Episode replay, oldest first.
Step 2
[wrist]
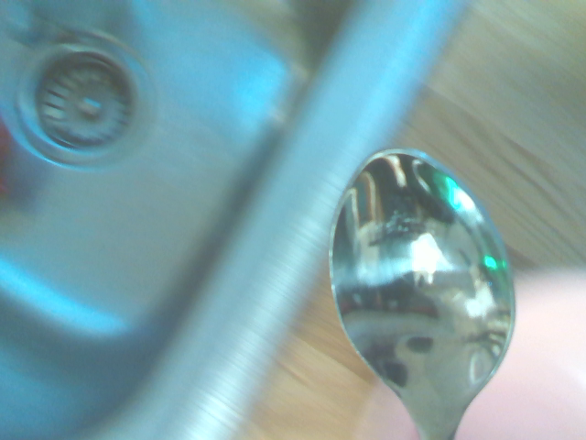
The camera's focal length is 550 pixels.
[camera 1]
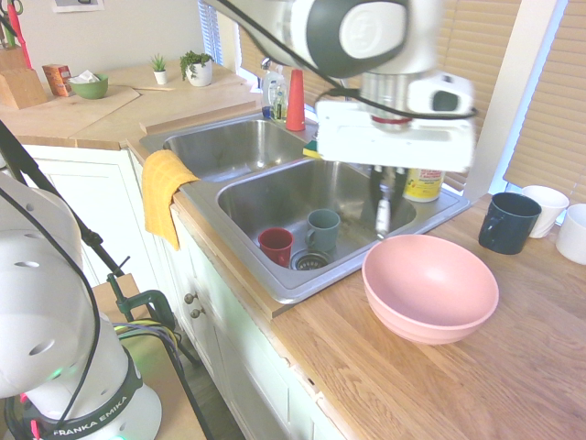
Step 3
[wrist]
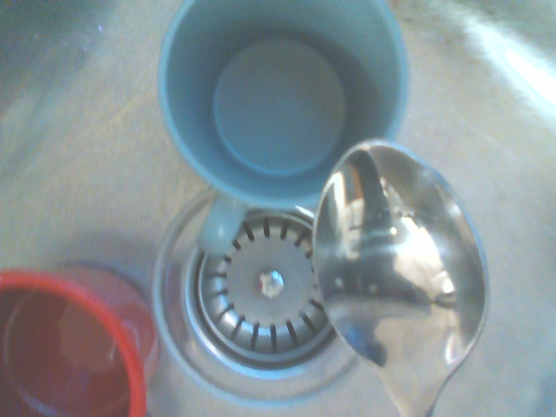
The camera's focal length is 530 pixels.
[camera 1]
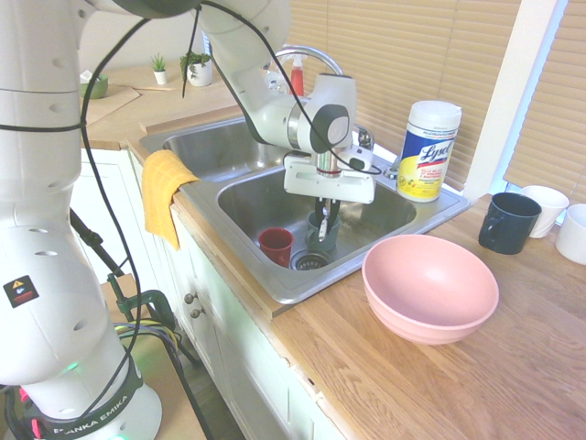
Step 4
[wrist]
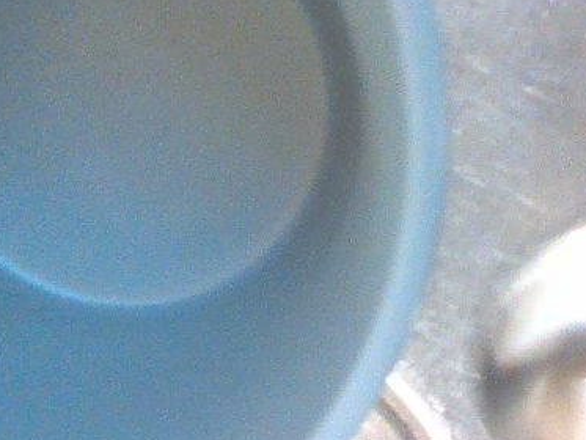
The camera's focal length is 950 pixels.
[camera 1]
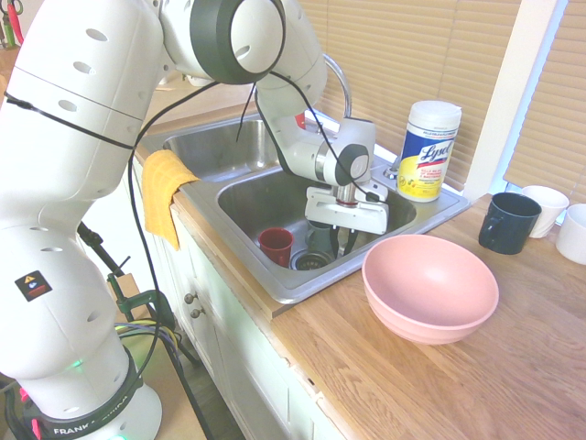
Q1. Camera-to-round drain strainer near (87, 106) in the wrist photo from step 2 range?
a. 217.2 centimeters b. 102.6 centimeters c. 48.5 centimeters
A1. c

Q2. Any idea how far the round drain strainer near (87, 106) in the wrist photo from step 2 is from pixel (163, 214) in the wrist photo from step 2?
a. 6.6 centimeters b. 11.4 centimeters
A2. b

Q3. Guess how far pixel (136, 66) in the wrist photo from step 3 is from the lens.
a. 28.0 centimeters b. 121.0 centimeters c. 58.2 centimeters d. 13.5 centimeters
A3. a

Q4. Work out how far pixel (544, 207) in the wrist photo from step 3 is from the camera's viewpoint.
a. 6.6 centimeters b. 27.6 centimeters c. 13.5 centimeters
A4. b

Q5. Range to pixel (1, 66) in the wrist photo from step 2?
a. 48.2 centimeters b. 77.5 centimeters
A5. a

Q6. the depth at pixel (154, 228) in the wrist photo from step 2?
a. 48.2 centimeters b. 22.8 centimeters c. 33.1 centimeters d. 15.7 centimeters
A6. a

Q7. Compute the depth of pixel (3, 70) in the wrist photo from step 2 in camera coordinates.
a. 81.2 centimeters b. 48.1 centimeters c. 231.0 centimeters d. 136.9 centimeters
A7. b

